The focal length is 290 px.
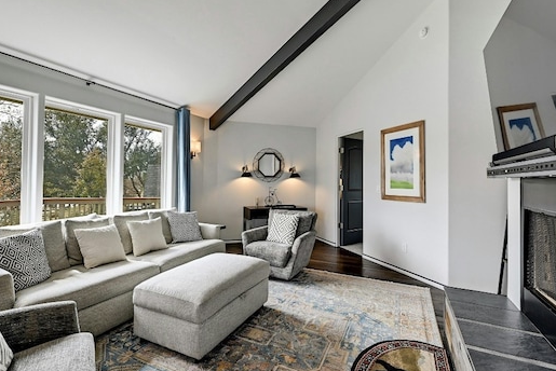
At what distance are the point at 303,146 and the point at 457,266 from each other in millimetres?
3421

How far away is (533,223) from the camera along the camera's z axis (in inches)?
79.1

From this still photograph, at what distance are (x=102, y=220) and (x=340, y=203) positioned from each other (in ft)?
12.7

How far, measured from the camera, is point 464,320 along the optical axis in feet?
6.14

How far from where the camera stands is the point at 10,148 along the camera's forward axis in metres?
2.64

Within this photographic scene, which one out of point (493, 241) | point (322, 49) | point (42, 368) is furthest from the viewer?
point (322, 49)

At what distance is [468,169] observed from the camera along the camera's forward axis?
10.7ft

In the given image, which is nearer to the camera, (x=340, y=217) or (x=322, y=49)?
(x=322, y=49)

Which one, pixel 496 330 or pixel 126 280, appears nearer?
pixel 496 330

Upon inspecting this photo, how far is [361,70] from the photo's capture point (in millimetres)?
4492

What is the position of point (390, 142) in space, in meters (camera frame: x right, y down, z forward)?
(1.52, -0.59, 4.12)

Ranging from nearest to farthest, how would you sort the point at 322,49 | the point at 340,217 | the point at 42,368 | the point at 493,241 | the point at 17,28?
the point at 42,368 < the point at 17,28 < the point at 493,241 < the point at 322,49 < the point at 340,217

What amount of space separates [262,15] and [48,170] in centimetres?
289

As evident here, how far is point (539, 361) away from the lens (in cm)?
150

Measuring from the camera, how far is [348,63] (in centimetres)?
429

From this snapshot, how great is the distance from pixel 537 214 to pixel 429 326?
1189 mm

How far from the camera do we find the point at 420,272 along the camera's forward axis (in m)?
3.70

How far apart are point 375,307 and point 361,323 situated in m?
0.37

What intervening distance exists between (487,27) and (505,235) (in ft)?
6.89

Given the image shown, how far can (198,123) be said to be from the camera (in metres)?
5.06

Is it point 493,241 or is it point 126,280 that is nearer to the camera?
point 126,280

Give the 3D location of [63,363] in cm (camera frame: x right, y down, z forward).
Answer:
(-90, 75, 117)

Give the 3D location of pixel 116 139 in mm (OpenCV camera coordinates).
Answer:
(-2191, -619, 3705)
